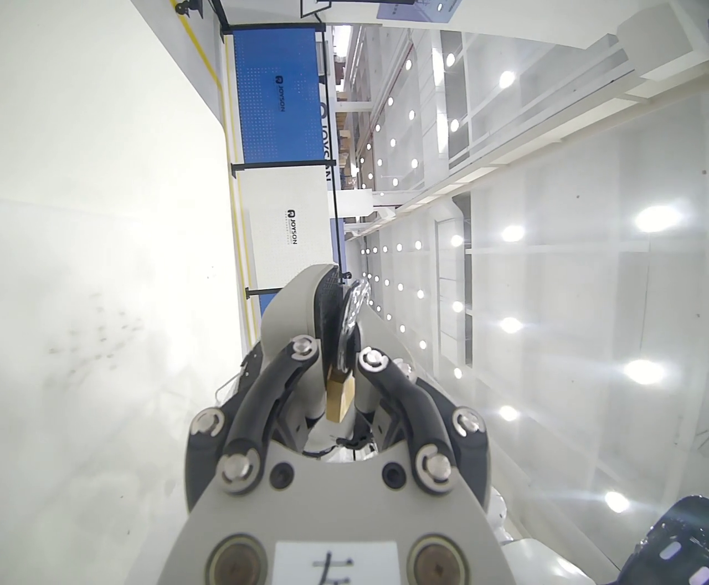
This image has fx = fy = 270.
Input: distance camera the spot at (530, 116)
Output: 11.2 feet.
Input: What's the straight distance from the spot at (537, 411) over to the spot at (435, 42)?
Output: 21.4 feet.
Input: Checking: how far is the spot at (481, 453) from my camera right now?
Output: 0.2 feet.
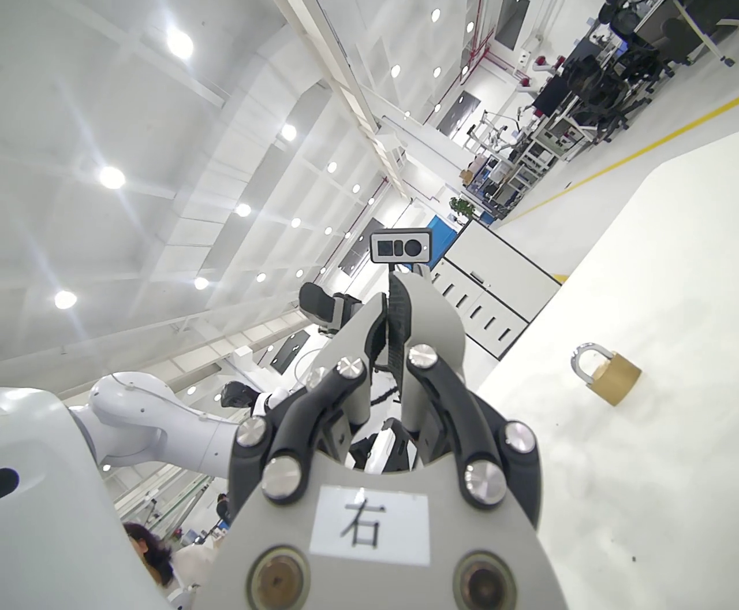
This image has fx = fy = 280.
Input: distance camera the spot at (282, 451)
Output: 0.2 feet.
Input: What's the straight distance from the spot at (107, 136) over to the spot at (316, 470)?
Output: 12.6 feet.
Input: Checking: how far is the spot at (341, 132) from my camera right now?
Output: 18.0 feet.
